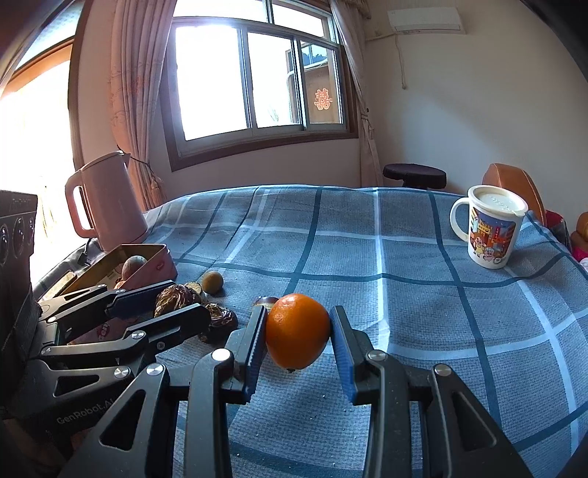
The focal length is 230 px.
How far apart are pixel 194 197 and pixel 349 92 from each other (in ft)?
7.064

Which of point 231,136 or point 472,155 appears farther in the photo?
point 472,155

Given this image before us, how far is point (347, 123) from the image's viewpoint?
6.438 ft

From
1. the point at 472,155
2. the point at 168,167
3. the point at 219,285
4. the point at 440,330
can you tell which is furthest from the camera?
the point at 472,155

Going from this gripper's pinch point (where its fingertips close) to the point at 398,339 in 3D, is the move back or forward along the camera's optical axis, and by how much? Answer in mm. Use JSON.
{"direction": "forward", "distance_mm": 39}

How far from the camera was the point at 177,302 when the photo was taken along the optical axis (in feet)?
0.413

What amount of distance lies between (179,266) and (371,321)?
0.962 ft

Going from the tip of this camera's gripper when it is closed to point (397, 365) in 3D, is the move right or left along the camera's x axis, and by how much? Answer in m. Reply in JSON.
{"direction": "right", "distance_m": 0.036}

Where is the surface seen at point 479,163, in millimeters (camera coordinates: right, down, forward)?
(1750, -857, 1501)

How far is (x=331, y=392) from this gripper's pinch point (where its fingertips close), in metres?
0.072

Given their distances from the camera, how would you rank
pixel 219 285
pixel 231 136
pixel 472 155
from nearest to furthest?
pixel 219 285
pixel 231 136
pixel 472 155

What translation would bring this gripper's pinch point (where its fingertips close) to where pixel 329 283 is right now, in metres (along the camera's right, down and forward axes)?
(0.037, -0.001, 0.130)

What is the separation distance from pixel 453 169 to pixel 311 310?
2420 millimetres

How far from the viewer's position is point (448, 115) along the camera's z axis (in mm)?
1510

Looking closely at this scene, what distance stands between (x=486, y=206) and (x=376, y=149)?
2.444 m

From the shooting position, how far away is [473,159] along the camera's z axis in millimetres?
1532

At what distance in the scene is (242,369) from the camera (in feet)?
0.236

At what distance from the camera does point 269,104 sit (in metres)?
1.436

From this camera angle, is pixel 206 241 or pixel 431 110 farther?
pixel 431 110

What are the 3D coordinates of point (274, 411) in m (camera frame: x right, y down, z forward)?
(-0.016, 0.112, 0.132)

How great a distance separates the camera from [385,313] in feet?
0.636

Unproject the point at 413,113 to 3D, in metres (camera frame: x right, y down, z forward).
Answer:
(1.207, -1.438, 1.761)

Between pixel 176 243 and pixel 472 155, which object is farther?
pixel 472 155

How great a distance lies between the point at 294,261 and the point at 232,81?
152.0 cm

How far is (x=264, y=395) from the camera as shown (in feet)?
0.476

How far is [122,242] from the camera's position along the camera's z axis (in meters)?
0.404

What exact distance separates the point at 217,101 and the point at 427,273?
1522 millimetres
